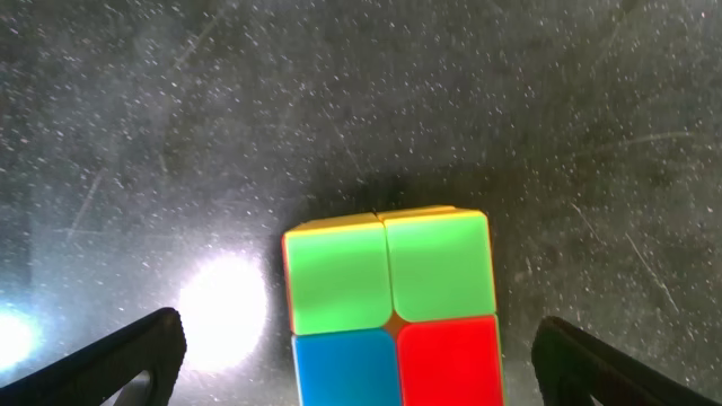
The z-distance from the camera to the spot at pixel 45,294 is 14 centimeters.
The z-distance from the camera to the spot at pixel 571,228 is 13 centimeters.
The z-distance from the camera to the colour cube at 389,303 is 9 centimeters.
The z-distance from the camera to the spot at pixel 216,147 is 14 centimeters.
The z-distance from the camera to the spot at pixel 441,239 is 9 centimeters.
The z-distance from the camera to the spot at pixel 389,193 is 14 centimeters.
